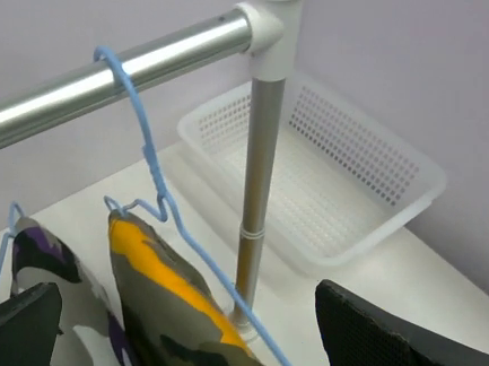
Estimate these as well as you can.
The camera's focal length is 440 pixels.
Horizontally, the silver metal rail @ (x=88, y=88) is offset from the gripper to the left.
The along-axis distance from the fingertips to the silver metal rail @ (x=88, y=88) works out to 9.6 cm.
